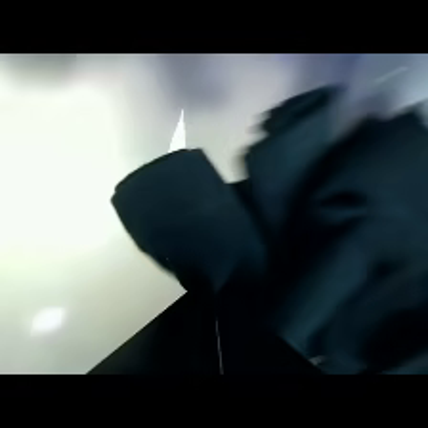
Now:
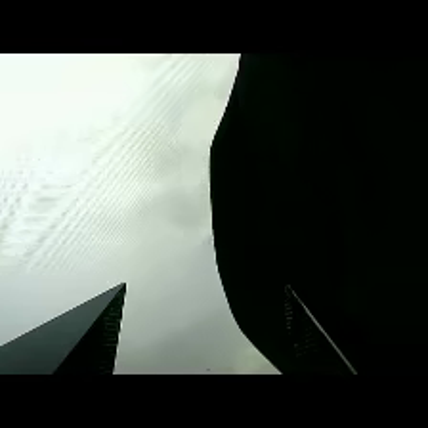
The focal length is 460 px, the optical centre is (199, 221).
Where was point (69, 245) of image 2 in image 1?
out of view
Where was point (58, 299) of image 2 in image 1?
out of view
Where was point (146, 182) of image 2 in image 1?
out of view
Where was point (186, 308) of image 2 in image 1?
out of view
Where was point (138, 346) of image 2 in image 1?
out of view
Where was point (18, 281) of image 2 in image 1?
out of view
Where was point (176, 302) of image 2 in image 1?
out of view
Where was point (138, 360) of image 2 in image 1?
out of view
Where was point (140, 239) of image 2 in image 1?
out of view
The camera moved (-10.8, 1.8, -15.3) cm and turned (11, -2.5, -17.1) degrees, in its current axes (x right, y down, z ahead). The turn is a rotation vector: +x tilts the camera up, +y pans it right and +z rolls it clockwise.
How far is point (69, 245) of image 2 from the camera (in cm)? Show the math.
Match in image 1: out of view, so can't triangulate
Depth by eye ≈ 25.9 cm
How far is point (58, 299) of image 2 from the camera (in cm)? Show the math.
Match in image 1: out of view, so can't triangulate
Depth by eye ≈ 27.0 cm
